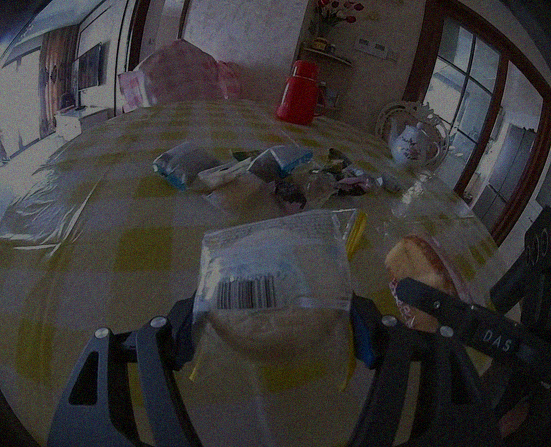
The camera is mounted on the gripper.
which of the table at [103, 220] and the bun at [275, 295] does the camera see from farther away table
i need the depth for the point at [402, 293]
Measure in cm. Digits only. 12.9
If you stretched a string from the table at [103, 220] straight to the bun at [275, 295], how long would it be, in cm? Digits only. 21.7
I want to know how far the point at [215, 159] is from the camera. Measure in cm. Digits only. 28.4
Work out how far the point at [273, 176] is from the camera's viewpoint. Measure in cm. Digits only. 28.5
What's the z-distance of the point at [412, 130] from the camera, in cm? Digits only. 52.9
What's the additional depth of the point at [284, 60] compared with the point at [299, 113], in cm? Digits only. 36.0
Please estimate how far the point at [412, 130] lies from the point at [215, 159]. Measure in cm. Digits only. 62.2
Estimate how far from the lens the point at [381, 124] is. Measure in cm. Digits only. 121.9
